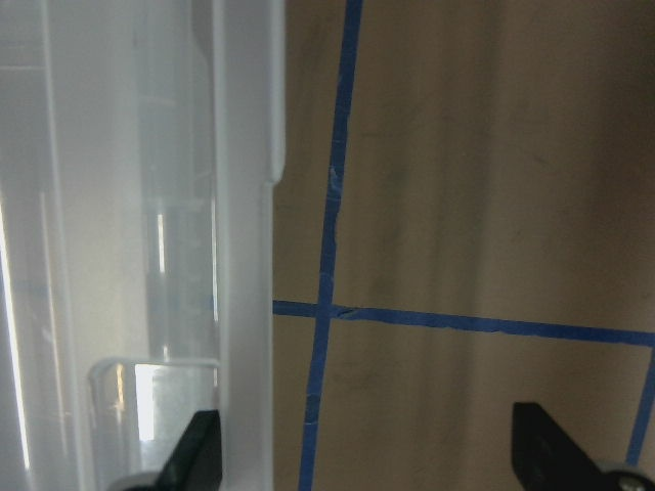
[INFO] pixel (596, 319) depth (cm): 32.5
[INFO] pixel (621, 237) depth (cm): 31.4
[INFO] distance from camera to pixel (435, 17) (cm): 28.8
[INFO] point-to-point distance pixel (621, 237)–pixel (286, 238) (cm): 22.3
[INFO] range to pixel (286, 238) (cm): 31.3
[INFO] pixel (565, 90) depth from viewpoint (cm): 29.7
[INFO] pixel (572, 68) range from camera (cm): 29.4
